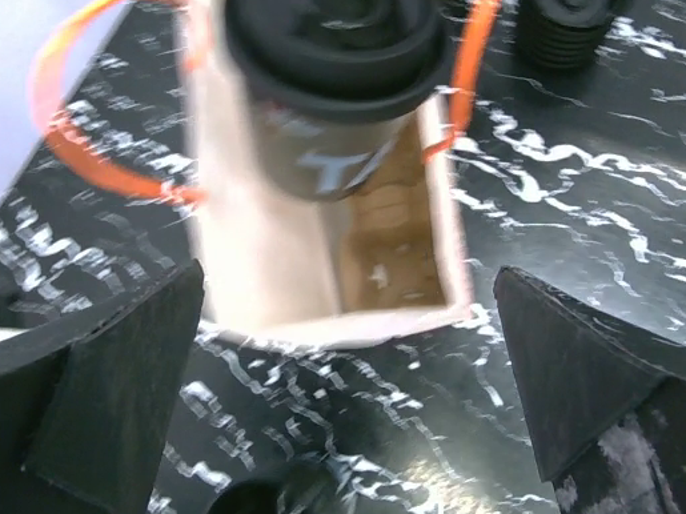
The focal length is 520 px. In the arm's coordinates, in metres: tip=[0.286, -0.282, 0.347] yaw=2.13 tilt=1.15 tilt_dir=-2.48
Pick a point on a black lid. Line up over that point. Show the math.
Black lid: pixel (348, 47)
Spot straight below the gripper: (431, 331)
Error right in the image ≈ -0.001 m
Error up in the image ≈ 0.077 m
Image right, in the arm's axes = (cos(yaw), sin(yaw)) = (cos(2.13), sin(2.13)) = (-0.531, 0.848)
Image up, in the arm's axes = (-sin(yaw), cos(yaw)) = (-0.848, -0.531)
Move = error right × image right + error up × image up = -0.001 × (-0.531, 0.848) + 0.077 × (-0.848, -0.531) = (-0.065, -0.042) m
Target = tip + move = (0.286, -0.282) + (-0.065, -0.042) = (0.221, -0.324) m
Length of the move = √((-0.065)² + (-0.042)²) = 0.077 m
Already lined up (within 0.02 m)? 0.077 ≥ 0.02, so no
